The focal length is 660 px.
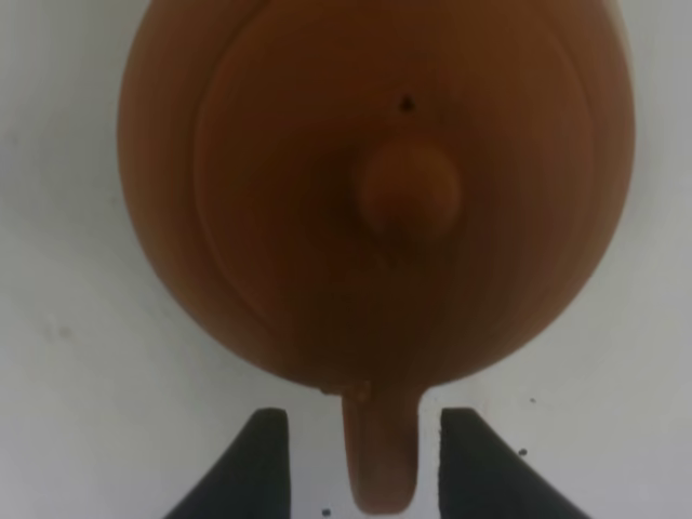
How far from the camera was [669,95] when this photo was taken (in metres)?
0.152

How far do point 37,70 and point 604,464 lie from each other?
0.600 feet

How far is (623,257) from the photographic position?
0.546 ft

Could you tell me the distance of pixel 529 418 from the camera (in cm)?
18.5

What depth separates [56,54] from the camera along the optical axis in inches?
6.28

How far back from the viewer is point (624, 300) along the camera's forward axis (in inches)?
6.71

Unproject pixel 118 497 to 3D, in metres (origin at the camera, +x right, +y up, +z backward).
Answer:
(-0.070, -0.074, -0.206)

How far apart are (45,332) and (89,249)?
0.030m

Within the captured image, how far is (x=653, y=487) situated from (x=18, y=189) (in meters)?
0.192

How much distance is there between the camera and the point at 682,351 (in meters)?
0.174

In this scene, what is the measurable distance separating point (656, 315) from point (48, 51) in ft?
0.541

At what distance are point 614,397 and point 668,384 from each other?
1.4 cm

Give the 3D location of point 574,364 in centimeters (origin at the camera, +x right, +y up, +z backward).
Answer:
(6.2, -2.9, -17.8)

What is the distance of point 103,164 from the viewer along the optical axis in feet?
0.552

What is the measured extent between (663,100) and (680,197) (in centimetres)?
2.4

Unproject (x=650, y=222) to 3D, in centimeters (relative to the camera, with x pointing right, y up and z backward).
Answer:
(7.5, 0.9, -16.3)

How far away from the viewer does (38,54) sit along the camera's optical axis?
0.160m

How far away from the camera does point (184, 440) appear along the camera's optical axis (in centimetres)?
19.6
